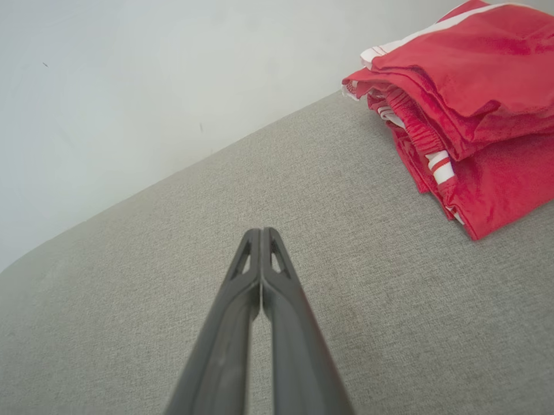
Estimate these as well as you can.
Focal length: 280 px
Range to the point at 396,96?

8.3 inches

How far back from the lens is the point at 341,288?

7.4 inches

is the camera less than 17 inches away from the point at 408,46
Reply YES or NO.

YES

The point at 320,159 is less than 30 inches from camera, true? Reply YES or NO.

YES

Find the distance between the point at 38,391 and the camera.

9.3 inches

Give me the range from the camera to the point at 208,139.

25.4 inches

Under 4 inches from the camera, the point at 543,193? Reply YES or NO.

NO

